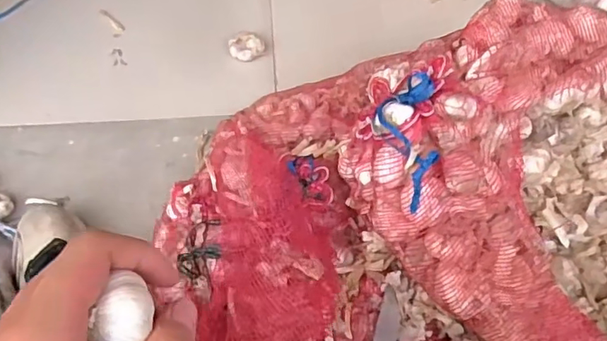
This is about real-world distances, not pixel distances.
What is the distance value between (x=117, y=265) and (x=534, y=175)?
22.29 inches

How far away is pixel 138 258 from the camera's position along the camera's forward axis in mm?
234

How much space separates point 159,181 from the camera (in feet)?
2.712

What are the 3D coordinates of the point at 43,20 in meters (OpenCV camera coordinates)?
(-0.486, -0.280, 0.984)

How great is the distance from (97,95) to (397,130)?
0.551 meters

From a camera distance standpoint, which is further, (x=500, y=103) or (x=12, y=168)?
(x=12, y=168)

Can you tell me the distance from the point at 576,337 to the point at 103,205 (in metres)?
0.658

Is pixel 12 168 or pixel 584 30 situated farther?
pixel 12 168

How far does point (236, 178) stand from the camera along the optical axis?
76.6cm

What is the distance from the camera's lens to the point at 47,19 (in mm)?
984

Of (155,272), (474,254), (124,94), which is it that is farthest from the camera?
(124,94)

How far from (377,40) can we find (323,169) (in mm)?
397

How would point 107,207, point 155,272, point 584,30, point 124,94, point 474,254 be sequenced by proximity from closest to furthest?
1. point 155,272
2. point 474,254
3. point 584,30
4. point 107,207
5. point 124,94

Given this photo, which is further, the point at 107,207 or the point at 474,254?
the point at 107,207

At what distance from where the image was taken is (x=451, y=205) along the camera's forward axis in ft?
1.873

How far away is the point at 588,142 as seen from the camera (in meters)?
0.708

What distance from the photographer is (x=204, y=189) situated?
756 millimetres

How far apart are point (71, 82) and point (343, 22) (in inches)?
19.69

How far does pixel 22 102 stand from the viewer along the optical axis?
0.887 meters

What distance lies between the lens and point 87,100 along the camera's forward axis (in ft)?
2.920

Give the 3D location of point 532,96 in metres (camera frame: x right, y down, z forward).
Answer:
(0.260, -0.084, 0.607)

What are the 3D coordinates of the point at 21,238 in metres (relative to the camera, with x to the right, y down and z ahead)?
(-0.382, 0.093, 0.710)

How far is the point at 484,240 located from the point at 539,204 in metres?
0.113
